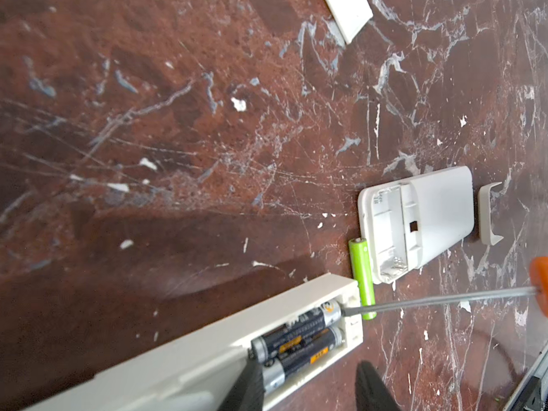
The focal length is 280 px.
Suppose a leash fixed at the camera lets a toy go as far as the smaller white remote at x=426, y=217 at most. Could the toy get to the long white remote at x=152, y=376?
Yes.

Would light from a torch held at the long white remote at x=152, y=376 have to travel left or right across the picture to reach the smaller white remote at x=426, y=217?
Right.

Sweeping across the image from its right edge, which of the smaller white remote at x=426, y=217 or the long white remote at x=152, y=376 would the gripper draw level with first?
The smaller white remote.

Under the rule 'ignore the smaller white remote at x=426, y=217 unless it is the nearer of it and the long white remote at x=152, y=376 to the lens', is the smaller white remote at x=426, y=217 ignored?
Yes.

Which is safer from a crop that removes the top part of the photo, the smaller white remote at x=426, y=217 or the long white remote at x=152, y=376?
The long white remote.

